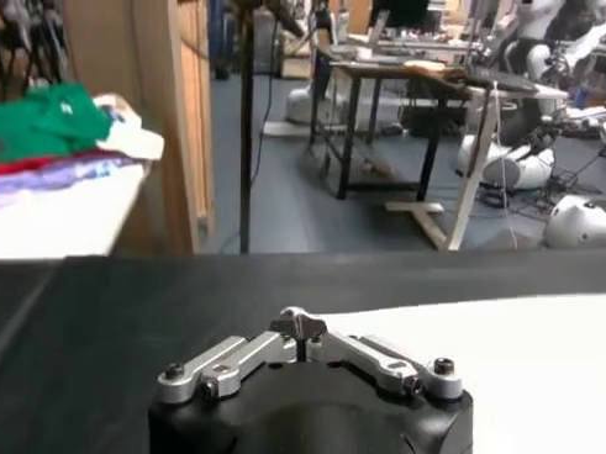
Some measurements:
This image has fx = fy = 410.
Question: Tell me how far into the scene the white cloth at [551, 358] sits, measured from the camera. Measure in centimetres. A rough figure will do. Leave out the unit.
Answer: 36

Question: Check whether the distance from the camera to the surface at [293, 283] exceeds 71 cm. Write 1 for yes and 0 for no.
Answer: 0

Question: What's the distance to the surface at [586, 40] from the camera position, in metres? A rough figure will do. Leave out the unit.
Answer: 2.25

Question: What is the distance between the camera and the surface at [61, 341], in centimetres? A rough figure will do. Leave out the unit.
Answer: 33

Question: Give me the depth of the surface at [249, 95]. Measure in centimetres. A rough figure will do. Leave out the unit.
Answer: 119

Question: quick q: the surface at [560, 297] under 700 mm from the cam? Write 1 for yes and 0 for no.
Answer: 1

